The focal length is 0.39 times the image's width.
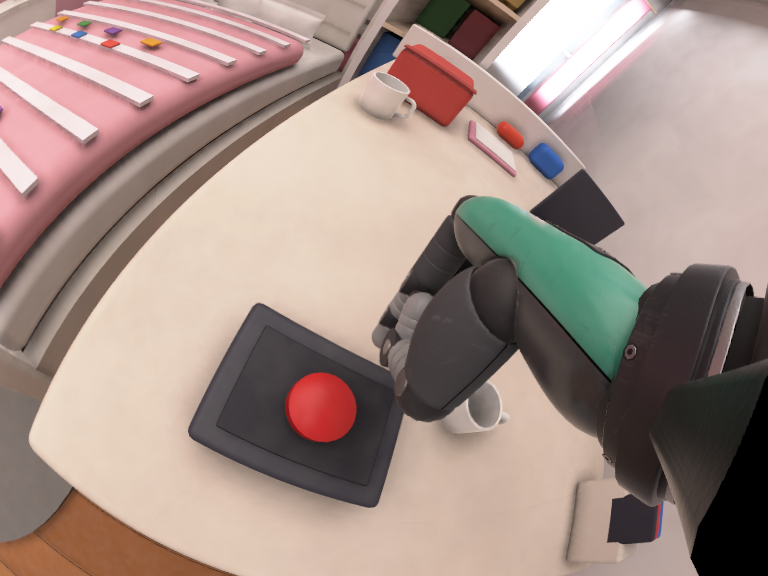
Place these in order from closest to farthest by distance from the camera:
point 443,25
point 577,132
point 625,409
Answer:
point 625,409
point 443,25
point 577,132

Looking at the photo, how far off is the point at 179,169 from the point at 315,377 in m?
1.028

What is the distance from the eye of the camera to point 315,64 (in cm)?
131.6

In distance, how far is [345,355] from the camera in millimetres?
278

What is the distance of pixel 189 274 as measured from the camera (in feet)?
0.944

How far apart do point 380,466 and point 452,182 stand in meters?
0.620

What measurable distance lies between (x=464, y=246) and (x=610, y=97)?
2.131 m

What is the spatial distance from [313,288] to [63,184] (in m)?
0.671

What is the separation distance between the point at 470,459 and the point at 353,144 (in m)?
0.586

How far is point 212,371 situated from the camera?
0.851 feet

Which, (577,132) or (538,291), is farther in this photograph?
(577,132)

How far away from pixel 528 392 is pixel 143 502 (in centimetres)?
57.9

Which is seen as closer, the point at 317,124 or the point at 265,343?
the point at 265,343

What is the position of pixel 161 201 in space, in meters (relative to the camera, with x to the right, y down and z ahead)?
(-0.718, -0.279, 0.750)

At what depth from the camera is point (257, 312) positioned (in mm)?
253

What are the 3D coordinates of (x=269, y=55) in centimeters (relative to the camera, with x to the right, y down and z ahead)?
(-46.9, -95.3, 90.1)

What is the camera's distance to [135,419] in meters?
0.195

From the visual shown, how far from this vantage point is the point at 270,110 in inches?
47.05

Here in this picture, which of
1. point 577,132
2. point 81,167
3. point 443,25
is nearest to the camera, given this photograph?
point 81,167

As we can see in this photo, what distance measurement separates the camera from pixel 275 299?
331 millimetres

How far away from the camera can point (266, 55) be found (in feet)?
2.909

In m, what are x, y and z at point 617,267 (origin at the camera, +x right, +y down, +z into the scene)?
(0.070, -0.006, 0.070)

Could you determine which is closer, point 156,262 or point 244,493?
point 244,493
